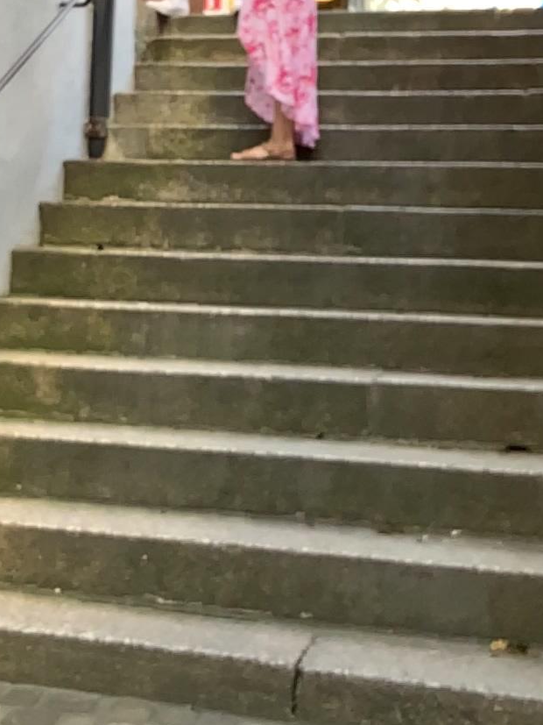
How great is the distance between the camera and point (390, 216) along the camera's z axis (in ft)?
16.3

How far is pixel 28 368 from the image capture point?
14.0ft

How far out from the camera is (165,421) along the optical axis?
4.00 m

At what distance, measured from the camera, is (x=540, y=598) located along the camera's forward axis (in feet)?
11.2

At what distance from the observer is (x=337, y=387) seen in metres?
4.08

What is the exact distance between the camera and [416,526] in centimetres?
365

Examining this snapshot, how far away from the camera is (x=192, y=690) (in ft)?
10.4

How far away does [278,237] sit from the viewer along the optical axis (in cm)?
490

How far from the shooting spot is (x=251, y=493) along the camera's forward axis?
3766mm
